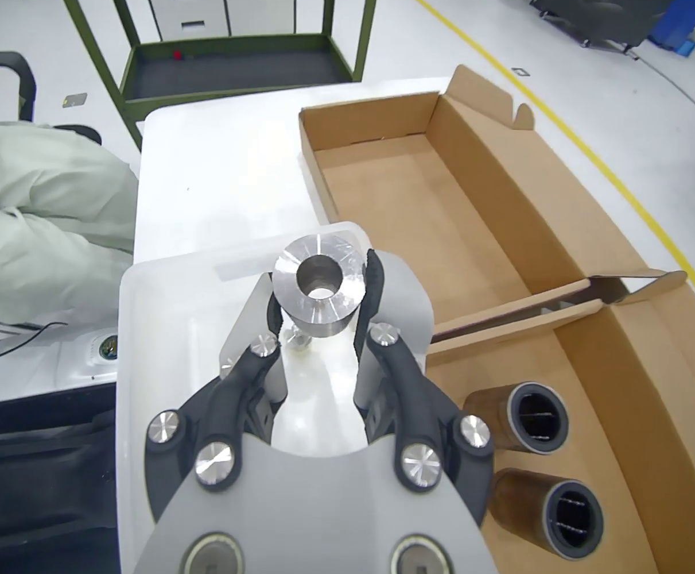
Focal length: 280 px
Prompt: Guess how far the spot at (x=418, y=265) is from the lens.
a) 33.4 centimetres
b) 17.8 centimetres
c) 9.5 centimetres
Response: a

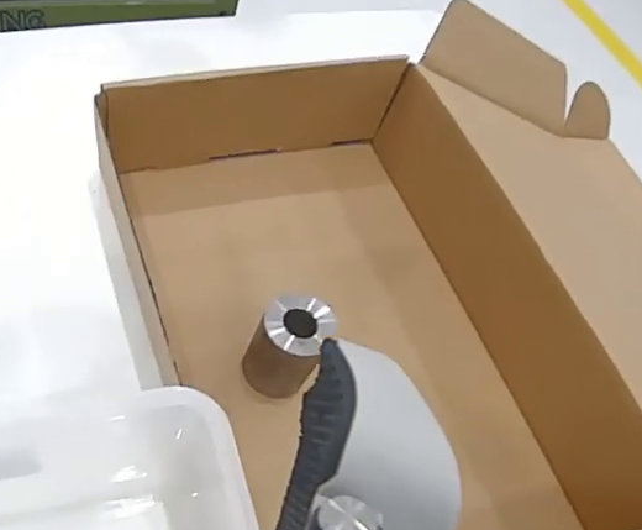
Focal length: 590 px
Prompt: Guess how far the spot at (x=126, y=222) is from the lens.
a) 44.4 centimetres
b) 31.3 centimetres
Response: b

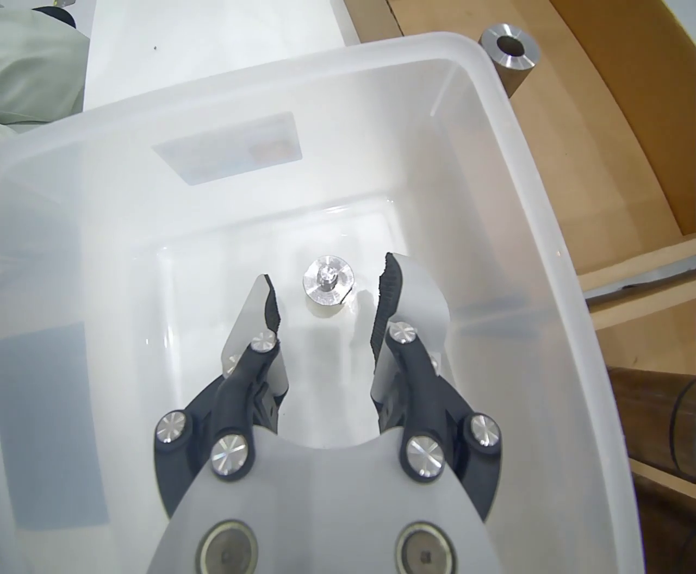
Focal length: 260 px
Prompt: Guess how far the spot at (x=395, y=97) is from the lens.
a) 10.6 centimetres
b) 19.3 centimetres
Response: a

